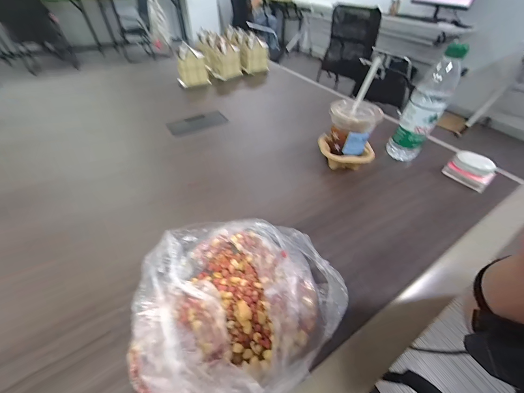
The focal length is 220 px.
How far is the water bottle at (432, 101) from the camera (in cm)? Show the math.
Opposite edges: (458, 42), (397, 160)
True span ≈ 27.5 cm
Span in the image = √((458 − 397)² + (160 − 42)²) = 133 px
Distance from the camera = focal length × true span / span in the image = 220 × 27.5 / 133 = 45.5 cm
